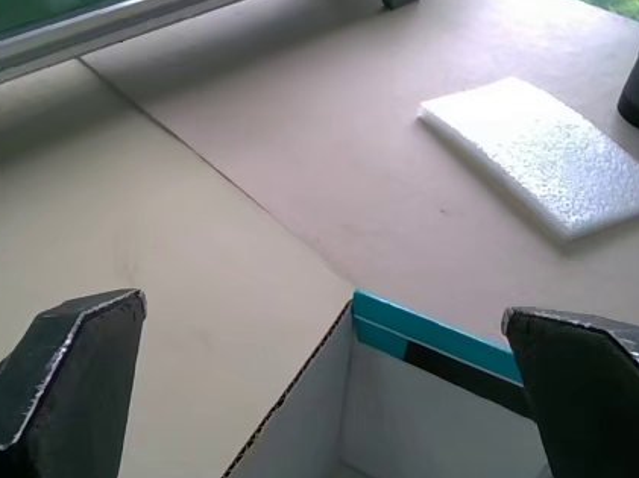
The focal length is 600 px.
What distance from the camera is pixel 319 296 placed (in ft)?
0.991

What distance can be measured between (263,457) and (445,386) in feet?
0.203

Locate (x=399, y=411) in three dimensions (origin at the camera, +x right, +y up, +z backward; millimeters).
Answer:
(28, -59, -203)

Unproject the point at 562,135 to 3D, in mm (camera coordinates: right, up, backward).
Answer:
(156, 66, -400)

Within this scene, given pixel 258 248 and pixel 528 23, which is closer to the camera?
pixel 258 248

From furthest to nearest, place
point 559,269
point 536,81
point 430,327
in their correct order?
point 536,81, point 559,269, point 430,327

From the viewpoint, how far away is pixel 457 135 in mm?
403

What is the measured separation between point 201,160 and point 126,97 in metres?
0.101

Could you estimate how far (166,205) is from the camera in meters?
0.357

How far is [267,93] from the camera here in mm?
456

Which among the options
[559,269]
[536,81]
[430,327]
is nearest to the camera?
[430,327]

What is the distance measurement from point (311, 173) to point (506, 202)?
0.387 feet

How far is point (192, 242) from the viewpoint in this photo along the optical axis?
0.332 meters

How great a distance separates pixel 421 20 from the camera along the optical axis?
0.551m

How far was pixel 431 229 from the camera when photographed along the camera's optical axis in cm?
34.3

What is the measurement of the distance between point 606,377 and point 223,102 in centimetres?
40.2

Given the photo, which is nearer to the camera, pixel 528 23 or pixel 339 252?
pixel 339 252

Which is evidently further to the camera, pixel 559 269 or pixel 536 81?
pixel 536 81

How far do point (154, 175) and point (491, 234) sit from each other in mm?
207

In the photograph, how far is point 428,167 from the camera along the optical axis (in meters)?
0.389

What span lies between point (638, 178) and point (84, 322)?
1.232ft

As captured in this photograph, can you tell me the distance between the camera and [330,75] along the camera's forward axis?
477 millimetres

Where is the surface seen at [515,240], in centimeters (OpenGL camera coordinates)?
(10.8, -0.1, -33.8)
